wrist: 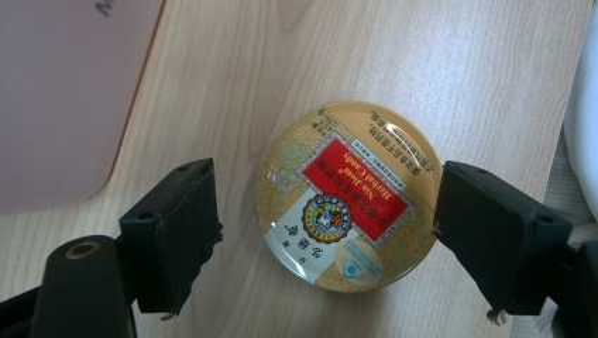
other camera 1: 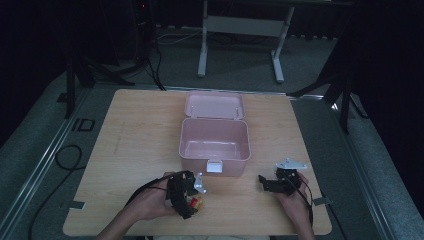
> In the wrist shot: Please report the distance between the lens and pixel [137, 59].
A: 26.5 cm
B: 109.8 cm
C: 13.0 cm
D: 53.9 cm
C
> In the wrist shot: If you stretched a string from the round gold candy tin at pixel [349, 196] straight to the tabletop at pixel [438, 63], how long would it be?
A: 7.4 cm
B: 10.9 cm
A
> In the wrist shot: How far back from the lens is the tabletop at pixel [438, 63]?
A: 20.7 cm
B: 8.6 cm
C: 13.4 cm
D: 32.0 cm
C
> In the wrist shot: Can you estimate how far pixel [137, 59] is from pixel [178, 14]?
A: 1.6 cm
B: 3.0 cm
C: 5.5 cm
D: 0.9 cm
B
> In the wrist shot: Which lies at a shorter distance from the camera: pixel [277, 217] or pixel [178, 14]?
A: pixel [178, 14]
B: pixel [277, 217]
B
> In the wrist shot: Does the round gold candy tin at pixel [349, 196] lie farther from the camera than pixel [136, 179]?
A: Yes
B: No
B
